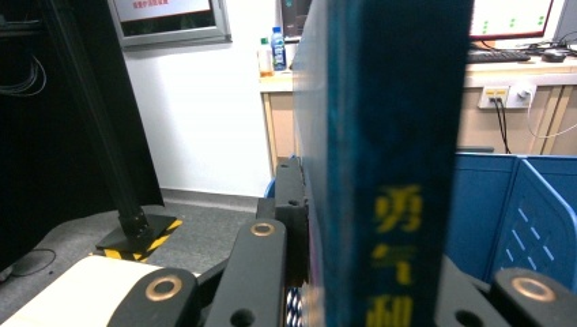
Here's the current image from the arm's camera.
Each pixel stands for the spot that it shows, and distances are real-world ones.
* **the spot at pixel 176,102 / the spot at pixel 459,222 distance:** 1550 mm
* **the spot at pixel 227,18 depth value:** 1298 mm
* **far object the spot at pixel 460,236 vs the spot at pixel 176,102:** the spot at pixel 176,102
* **depth reading for the spot at pixel 451,244:** 254 mm
* **shallower of the spot at pixel 549,139 and the spot at pixel 459,222:** the spot at pixel 459,222
* **measured depth of the spot at pixel 513,49:** 1324 mm
